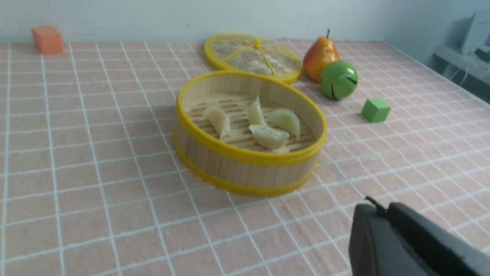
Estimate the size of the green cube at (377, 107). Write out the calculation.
Actual size ≈ 5.2 cm
Endpoints: (370, 122), (381, 99)
Size in the image = sqrt((381 - 370)^2 + (122 - 99)^2) = 25 px
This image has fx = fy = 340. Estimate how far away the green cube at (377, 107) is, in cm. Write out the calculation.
Distance from the camera = focal length * actual size / size in the image = 340 * 5.2 / 25 = 70.7 cm
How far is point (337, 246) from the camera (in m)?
0.43
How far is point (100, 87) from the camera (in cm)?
58.8
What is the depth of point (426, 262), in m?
0.09
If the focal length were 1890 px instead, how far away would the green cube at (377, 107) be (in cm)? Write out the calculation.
Distance from the camera = focal length * actual size / size in the image = 1890 * 5.2 / 25 = 393.1 cm
